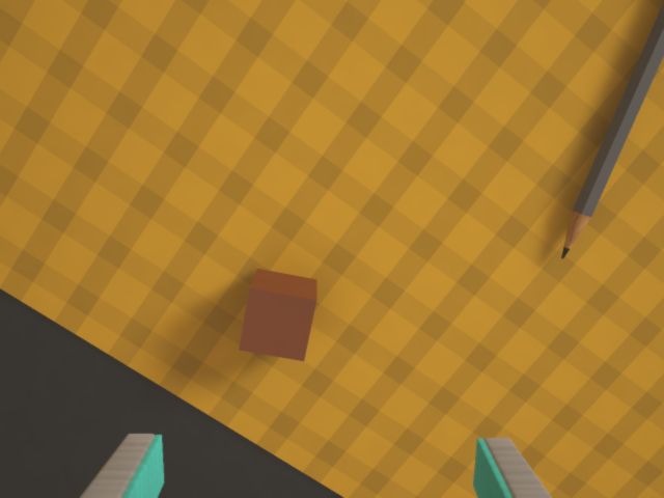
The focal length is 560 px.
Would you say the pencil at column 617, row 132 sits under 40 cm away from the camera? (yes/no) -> Yes
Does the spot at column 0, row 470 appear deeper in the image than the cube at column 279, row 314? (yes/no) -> Yes
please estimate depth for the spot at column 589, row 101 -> I'd say 23.0 cm.
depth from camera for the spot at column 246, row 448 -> Its depth is about 26.8 cm.
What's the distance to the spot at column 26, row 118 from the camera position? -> Looks like 22.6 cm.
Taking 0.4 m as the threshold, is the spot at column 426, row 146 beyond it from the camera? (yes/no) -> No
